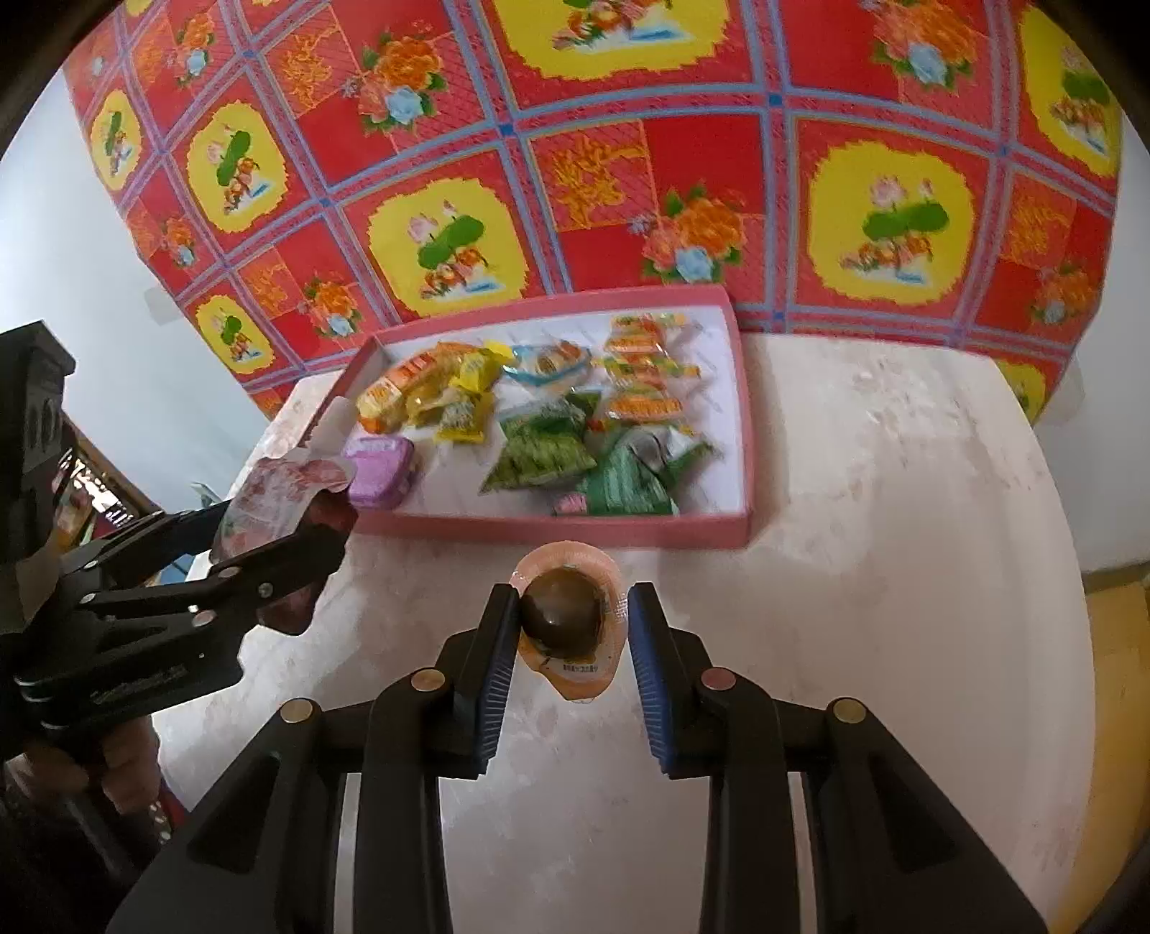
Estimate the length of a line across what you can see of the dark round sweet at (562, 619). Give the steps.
True size ≈ 2.6 cm
Edges: (562, 567), (562, 657)
Size in the image = 657 - 567 = 90 px
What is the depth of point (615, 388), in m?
0.230
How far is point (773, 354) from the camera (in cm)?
25.3
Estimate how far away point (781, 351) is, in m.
0.254
